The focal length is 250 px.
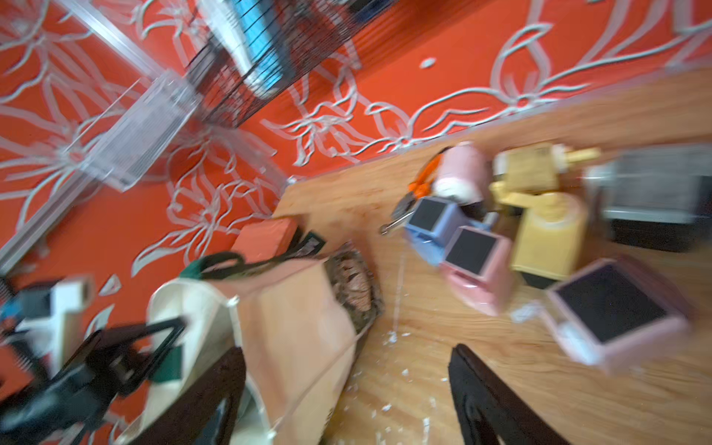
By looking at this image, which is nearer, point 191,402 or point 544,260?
point 191,402

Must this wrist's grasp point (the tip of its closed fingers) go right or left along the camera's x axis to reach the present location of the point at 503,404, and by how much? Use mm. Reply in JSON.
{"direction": "right", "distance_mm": 42}

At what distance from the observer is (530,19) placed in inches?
14.06

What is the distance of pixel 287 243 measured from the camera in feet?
2.118

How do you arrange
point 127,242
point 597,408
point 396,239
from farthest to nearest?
1. point 127,242
2. point 396,239
3. point 597,408

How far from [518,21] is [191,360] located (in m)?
0.629

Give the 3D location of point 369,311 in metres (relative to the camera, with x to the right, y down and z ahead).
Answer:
(0.030, 0.126, 0.359)

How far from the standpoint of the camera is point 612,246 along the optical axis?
25.4 cm

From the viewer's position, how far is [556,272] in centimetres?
22.5

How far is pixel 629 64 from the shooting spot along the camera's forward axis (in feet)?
1.144

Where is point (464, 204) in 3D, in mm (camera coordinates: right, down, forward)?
(159, -18, 343)

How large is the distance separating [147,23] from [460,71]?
0.693 metres

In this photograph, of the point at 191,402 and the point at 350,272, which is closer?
the point at 191,402

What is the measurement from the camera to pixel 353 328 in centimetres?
32.6

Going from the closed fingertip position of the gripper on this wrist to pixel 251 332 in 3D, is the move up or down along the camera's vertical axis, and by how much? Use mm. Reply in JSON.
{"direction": "down", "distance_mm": 47}

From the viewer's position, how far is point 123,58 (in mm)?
622

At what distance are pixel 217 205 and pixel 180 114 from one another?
26.5 centimetres

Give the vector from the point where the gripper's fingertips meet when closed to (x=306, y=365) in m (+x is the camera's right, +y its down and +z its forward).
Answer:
(-0.045, 0.094, 0.166)

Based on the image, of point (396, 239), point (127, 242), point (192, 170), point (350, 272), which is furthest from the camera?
point (192, 170)

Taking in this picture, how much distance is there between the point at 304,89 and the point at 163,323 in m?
0.512

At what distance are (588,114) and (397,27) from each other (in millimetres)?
311

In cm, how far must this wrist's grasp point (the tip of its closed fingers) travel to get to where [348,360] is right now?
25.5

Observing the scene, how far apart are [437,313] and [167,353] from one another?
0.352 metres

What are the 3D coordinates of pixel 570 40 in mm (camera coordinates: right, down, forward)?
(320, -239, 359)

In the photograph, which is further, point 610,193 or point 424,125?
point 424,125

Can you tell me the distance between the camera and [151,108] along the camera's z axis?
0.579 metres

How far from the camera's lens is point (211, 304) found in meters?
0.345
